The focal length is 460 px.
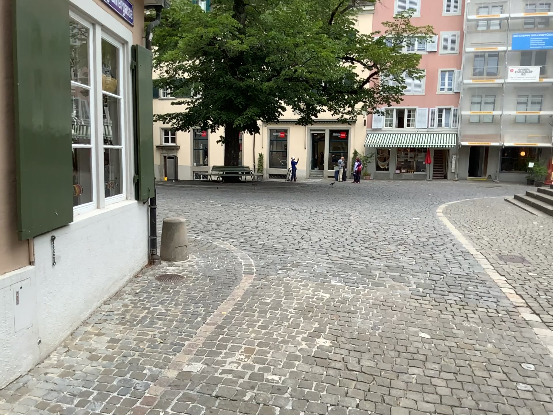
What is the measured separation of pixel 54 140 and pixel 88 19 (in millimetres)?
1198

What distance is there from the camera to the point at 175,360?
3023 millimetres

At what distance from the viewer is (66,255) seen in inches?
124

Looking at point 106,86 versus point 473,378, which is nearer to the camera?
point 473,378

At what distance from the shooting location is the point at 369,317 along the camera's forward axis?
13.3ft

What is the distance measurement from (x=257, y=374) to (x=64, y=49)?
2382 millimetres

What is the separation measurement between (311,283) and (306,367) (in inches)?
76.0

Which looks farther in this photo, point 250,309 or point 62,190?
point 250,309

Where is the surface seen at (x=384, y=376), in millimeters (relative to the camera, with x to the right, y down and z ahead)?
(730, 1093, 2982)

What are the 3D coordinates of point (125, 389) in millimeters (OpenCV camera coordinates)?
(-845, 1044, 2645)

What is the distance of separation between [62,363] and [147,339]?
23.5 inches

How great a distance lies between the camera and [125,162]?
4.48 metres

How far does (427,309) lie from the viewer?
14.4 ft

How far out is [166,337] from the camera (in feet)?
11.0

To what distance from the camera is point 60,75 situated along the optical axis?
2.86 m

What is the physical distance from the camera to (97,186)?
394cm

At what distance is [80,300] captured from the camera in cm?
336

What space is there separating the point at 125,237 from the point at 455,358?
3027mm

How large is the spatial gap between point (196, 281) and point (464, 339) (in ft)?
8.42

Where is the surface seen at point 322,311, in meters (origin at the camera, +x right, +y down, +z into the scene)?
(0.45, 0.94, 4.16)

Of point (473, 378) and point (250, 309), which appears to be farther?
point (250, 309)
